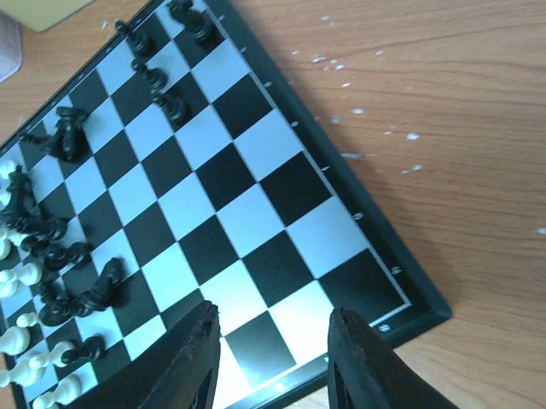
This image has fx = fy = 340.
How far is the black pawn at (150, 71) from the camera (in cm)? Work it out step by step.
Physical size ≈ 2.3 cm
Opposite edges: (138, 59), (164, 86)
Size in pixels = √((164 - 138)² + (86 - 59)²) = 37 px
Depth = focal length · physical size / size in pixels = 340 · 2.3 / 37 = 21.1 cm
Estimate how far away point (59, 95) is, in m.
0.266
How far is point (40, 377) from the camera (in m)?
0.228
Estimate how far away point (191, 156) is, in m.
0.211
